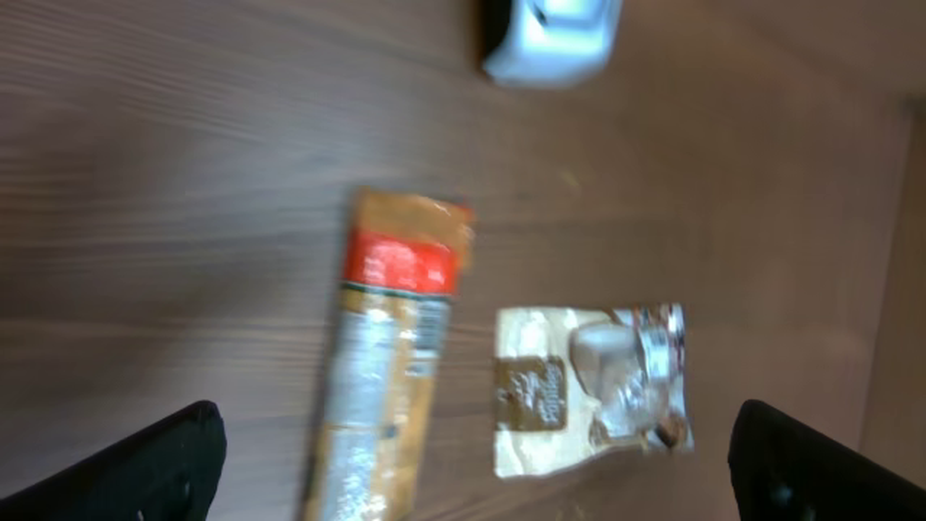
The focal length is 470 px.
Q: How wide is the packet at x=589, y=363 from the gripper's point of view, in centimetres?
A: 14.9
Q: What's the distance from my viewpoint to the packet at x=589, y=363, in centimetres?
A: 47.4
